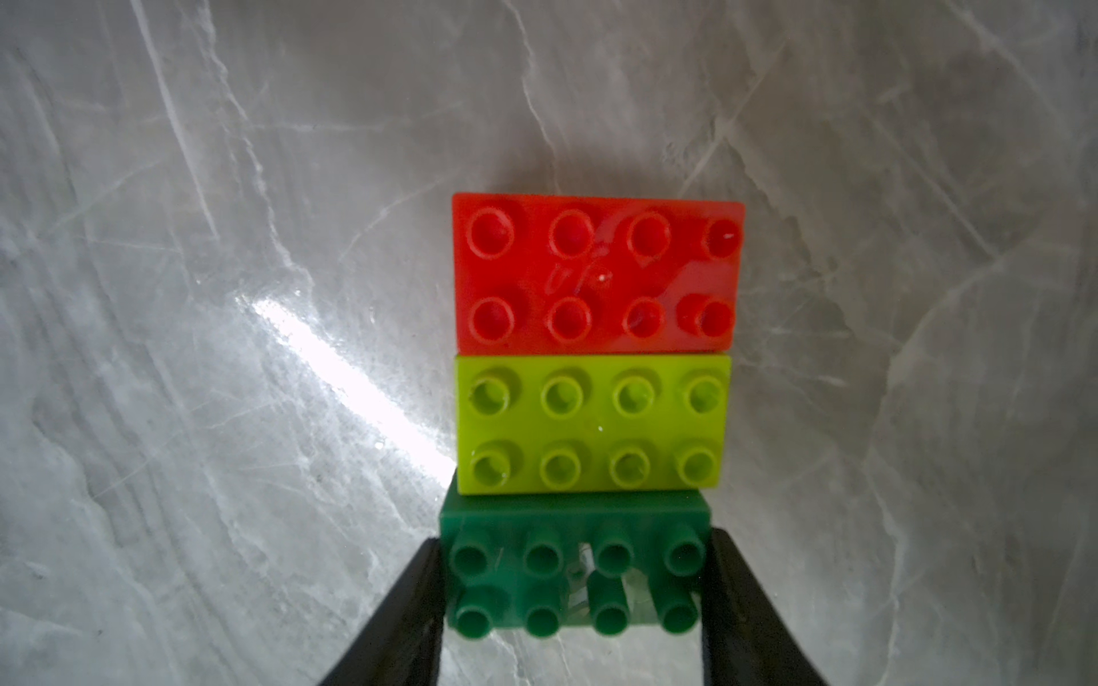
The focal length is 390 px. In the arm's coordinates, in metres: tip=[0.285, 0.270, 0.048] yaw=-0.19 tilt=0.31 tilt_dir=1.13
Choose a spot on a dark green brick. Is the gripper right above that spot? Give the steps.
Dark green brick: at (573, 518)
Going straight down, the gripper lands at: (548, 561)
Offset right in the image ≈ 0.005 m
Offset up in the image ≈ 0.014 m
Image right, in the arm's axes = (cos(yaw), sin(yaw)) = (cos(-0.19), sin(-0.19)) = (0.982, -0.189)
Image up, in the arm's axes = (-sin(yaw), cos(yaw)) = (0.189, 0.982)
Move = offset right × image right + offset up × image up = 0.005 × (0.982, -0.189) + 0.014 × (0.189, 0.982) = (0.008, 0.013) m
Target = tip + move = (0.285, 0.270) + (0.008, 0.013) = (0.293, 0.283) m
Length of the move = √(0.008² + 0.013²) = 0.015 m
Lined up (within 0.02 m)? 0.015 < 0.02, so yes
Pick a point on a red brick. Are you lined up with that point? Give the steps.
Red brick: at (598, 272)
Going straight down, the gripper lands at: (548, 561)
Offset right in the image ≈ 0.010 m
Offset up in the image ≈ 0.066 m
Image right, in the arm's axes = (cos(yaw), sin(yaw)) = (cos(-0.19), sin(-0.19)) = (0.982, -0.189)
Image up, in the arm's axes = (-sin(yaw), cos(yaw)) = (0.189, 0.982)
Move = offset right × image right + offset up × image up = 0.010 × (0.982, -0.189) + 0.066 × (0.189, 0.982) = (0.022, 0.063) m
Target = tip + move = (0.285, 0.270) + (0.022, 0.063) = (0.307, 0.333) m
Length of the move = √(0.022² + 0.063²) = 0.067 m
Lined up (within 0.02 m)? 0.067 ≥ 0.02, so no
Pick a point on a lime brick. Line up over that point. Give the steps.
Lime brick: at (592, 425)
Going straight down, the gripper lands at: (548, 561)
Offset right in the image ≈ 0.010 m
Offset up in the image ≈ 0.033 m
Image right, in the arm's axes = (cos(yaw), sin(yaw)) = (cos(-0.19), sin(-0.19)) = (0.982, -0.189)
Image up, in the arm's axes = (-sin(yaw), cos(yaw)) = (0.189, 0.982)
Move = offset right × image right + offset up × image up = 0.010 × (0.982, -0.189) + 0.033 × (0.189, 0.982) = (0.016, 0.031) m
Target = tip + move = (0.285, 0.270) + (0.016, 0.031) = (0.301, 0.301) m
Length of the move = √(0.016² + 0.031²) = 0.035 m
Lined up already (within 0.02 m)? 0.035 ≥ 0.02, so no
